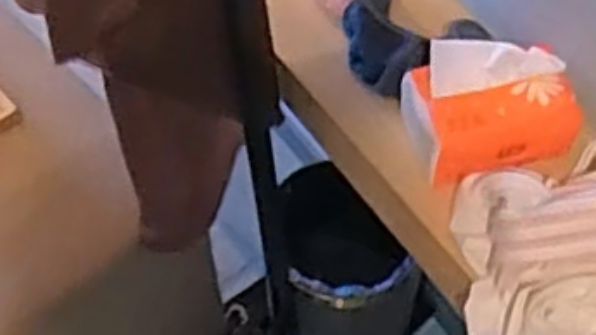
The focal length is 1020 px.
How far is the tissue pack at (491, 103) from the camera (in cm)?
94.2
